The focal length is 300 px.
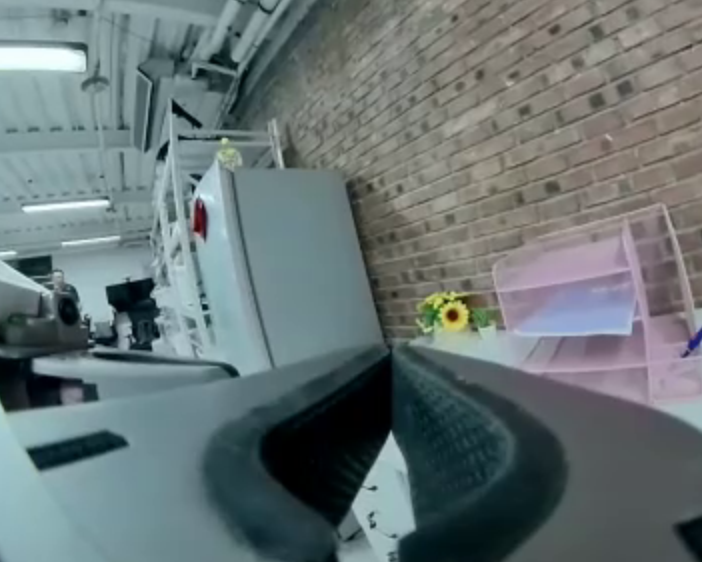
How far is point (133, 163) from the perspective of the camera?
3377 mm

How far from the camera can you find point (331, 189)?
1.20m

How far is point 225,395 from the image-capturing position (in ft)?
0.26

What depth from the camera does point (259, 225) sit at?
1.01 meters

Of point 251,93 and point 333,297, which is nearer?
point 333,297

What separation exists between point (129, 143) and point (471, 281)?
11.541 ft

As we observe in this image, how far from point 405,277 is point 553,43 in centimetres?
96.5

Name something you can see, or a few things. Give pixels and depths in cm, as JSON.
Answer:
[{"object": "organizer", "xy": [597, 305], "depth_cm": 41.8}]

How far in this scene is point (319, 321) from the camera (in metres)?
1.13

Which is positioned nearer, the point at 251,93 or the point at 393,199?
the point at 393,199

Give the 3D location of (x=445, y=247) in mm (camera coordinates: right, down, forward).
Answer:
(327, -111, 1019)

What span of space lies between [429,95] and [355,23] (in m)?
0.59

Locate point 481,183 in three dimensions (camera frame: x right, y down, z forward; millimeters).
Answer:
(404, -293, 843)

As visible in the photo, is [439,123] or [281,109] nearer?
[439,123]

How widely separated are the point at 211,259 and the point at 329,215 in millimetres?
486

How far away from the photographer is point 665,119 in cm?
40.4

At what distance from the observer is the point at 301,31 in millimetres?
1348

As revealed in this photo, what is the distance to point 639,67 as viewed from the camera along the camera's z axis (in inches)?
15.64
